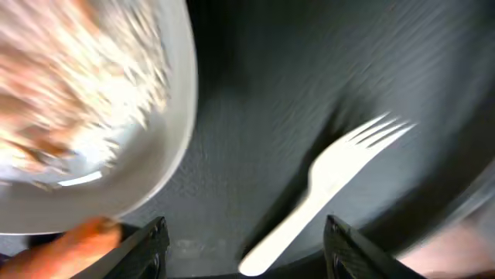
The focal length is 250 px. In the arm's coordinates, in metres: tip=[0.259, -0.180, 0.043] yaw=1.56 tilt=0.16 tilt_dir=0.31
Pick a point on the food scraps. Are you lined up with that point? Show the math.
Food scraps: at (77, 70)
Where the gripper would land: (242, 150)
Error right in the picture ≈ -0.065 m
Error up in the picture ≈ 0.048 m
Picture right, in the arm's axes = (cos(yaw), sin(yaw)) = (cos(1.56), sin(1.56)) = (0.011, 1.000)
Picture up, in the arm's axes = (-sin(yaw), cos(yaw)) = (-1.000, 0.011)
Move = error right · picture right + error up · picture up = -0.065 · (0.011, 1.000) + 0.048 · (-1.000, 0.011) = (-0.049, -0.064) m
Goal = tip + move = (0.259, -0.180) + (-0.049, -0.064) = (0.210, -0.244) m
Length of the move = √((-0.049)² + (-0.064)²) = 0.081 m
Lined up (within 0.02 m)? 0.081 ≥ 0.02, so no
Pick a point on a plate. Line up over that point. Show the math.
Plate: at (167, 139)
Where the gripper would land: (242, 150)
Error right in the picture ≈ -0.035 m
Error up in the picture ≈ 0.016 m
Picture right, in the arm's axes = (cos(yaw), sin(yaw)) = (cos(1.56), sin(1.56)) = (0.011, 1.000)
Picture up, in the arm's axes = (-sin(yaw), cos(yaw)) = (-1.000, 0.011)
Move = error right · picture right + error up · picture up = -0.035 · (0.011, 1.000) + 0.016 · (-1.000, 0.011) = (-0.016, -0.035) m
Goal = tip + move = (0.259, -0.180) + (-0.016, -0.035) = (0.243, -0.215) m
Length of the move = √((-0.016)² + (-0.035)²) = 0.038 m
Already lined up (within 0.02 m)? 0.038 ≥ 0.02, so no
